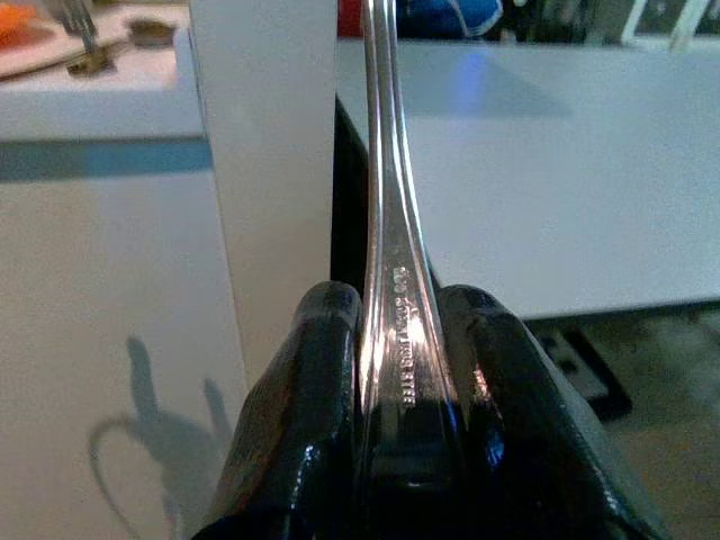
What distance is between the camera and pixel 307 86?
12.79 inches

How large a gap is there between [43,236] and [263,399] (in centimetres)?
39.0

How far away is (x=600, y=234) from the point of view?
12.41 inches

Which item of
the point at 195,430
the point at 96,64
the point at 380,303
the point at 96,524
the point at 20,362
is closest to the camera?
the point at 380,303

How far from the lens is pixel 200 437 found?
567 millimetres

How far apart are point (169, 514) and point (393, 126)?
751 millimetres

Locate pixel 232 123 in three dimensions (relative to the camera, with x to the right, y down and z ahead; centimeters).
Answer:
(-9.3, -10.4, 33.3)

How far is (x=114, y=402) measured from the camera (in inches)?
19.76

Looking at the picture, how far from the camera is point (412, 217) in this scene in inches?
3.99

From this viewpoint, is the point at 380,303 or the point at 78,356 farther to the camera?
the point at 78,356

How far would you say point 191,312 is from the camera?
0.442m

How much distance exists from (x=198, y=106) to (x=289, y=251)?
145 millimetres

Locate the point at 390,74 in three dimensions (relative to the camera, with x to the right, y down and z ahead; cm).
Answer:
(0.8, -4.8, 11.4)

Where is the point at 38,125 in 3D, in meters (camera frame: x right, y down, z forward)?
(-0.220, -0.095, 0.310)

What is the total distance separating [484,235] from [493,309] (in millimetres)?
235

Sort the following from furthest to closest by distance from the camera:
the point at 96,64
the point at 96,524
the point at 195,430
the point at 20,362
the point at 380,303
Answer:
the point at 96,524 → the point at 195,430 → the point at 20,362 → the point at 96,64 → the point at 380,303

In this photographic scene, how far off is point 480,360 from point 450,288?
0.030 metres

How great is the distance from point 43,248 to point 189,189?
0.438ft

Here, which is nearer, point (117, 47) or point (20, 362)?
point (117, 47)

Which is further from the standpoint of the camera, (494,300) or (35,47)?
(35,47)

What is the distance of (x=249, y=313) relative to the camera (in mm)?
452

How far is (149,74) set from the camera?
0.314 m

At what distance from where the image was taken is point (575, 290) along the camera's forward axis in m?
0.267
